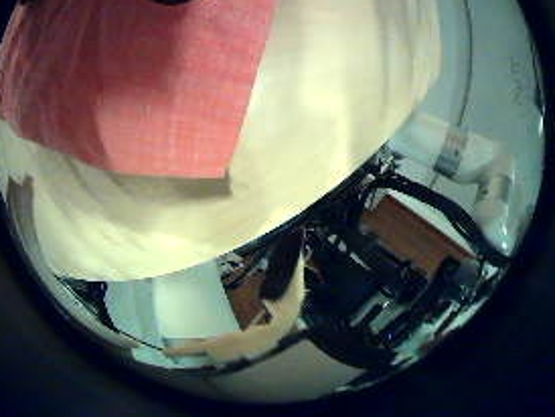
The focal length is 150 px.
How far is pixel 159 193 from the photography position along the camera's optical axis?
7.5 cm

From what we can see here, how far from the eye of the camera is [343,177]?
0.163 metres

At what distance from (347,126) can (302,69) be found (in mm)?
69

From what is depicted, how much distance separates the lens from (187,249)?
12.8cm

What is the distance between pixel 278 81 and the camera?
0.185 ft

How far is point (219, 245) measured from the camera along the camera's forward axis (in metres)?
0.142

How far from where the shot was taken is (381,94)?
10.5 centimetres

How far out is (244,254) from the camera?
0.296 meters

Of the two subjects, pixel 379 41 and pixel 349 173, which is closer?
pixel 379 41

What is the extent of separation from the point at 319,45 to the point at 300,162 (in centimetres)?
8.0

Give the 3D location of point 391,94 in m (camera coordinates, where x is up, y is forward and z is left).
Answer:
(0.107, 0.115, -0.136)

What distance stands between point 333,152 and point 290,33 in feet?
0.323

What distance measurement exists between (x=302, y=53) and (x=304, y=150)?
0.064 meters

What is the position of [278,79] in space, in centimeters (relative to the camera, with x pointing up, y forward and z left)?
(6.0, 5.6, -0.1)

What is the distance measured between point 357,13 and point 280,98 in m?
0.090

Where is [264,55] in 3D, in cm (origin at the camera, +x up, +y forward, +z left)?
(6.4, 4.3, 0.5)

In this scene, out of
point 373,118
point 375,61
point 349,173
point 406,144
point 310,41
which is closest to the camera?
point 310,41

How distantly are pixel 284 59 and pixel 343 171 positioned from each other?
0.128 m

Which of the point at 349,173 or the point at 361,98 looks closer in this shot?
the point at 361,98

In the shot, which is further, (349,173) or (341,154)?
(349,173)

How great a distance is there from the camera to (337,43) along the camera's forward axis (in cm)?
5.0

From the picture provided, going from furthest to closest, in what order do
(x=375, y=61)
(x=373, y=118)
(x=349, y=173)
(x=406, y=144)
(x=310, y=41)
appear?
(x=406, y=144), (x=349, y=173), (x=373, y=118), (x=375, y=61), (x=310, y=41)

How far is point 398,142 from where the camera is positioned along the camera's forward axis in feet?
0.788
